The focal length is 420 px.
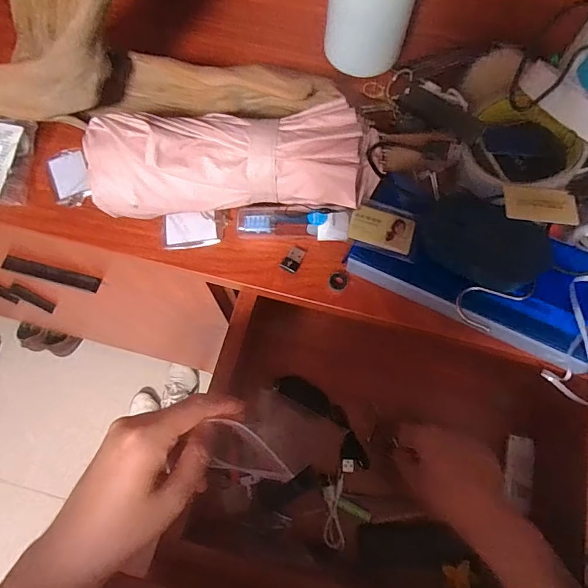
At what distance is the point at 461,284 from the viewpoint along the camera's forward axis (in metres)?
0.321

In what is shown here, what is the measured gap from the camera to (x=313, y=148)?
1.007 ft

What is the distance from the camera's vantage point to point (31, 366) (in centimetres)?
120.4

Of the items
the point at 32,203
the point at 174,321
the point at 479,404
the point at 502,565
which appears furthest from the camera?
the point at 174,321

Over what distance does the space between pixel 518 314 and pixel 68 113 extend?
387 millimetres

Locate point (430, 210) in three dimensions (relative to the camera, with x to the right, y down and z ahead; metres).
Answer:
(0.108, -0.066, 0.331)

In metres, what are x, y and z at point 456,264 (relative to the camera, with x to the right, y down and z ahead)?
(0.126, -0.023, 0.324)

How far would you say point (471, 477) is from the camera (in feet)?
1.131

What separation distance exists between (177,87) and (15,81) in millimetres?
118

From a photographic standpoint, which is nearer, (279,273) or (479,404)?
(279,273)

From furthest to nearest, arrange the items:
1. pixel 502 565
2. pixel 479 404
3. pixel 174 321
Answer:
pixel 174 321 > pixel 479 404 > pixel 502 565

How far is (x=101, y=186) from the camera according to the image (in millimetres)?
317

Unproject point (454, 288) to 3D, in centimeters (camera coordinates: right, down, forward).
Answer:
(12.5, -0.4, 32.4)

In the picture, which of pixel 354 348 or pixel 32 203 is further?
pixel 354 348

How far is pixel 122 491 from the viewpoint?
240 millimetres

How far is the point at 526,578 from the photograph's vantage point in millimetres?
287

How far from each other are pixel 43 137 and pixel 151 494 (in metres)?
0.329

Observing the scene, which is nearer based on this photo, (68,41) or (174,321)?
(68,41)

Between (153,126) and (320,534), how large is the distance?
0.399 m

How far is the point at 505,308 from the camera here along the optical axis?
12.54 inches

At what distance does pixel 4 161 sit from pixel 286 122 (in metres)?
0.252

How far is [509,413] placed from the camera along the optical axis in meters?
0.469

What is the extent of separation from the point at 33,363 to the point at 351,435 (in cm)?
110.9
